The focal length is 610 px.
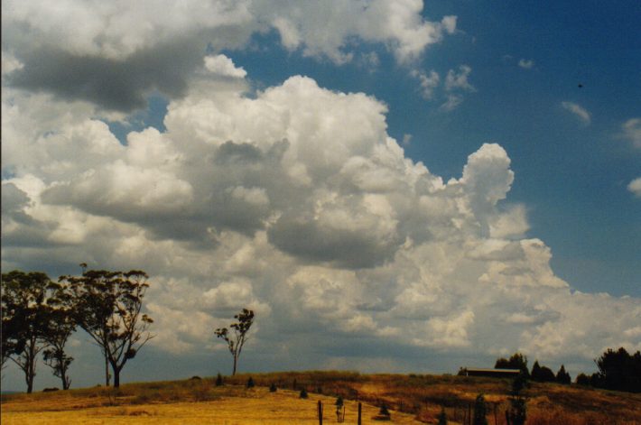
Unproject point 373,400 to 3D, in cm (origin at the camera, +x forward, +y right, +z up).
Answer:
(5881, 511, -1815)

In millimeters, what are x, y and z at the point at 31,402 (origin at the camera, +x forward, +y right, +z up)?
(57000, -27109, -17847)

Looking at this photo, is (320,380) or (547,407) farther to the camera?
(320,380)

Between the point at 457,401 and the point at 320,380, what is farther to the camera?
the point at 320,380

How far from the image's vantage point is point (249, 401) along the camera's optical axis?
2140 inches

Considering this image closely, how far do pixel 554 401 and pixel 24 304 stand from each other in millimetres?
64143

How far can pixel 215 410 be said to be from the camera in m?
47.5

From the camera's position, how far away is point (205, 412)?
45.3 metres

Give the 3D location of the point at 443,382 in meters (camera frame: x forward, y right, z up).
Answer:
(75.50, 15.29, -21.06)

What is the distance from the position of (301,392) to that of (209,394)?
872 cm

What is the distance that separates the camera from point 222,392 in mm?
60219

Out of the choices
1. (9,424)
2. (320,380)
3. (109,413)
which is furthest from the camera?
(320,380)

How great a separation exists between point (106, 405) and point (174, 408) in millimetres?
7000

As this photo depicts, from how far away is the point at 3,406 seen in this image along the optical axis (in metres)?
53.3

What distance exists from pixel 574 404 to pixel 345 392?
2323 cm

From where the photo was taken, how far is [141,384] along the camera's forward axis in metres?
73.2

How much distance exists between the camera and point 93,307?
77.5 m

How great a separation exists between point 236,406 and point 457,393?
25.8m

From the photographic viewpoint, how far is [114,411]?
150ft

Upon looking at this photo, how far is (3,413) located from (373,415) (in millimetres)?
27815

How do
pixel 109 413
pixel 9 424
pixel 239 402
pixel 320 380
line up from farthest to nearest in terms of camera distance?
pixel 320 380, pixel 239 402, pixel 109 413, pixel 9 424

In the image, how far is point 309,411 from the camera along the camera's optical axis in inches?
1893

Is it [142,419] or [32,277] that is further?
[32,277]
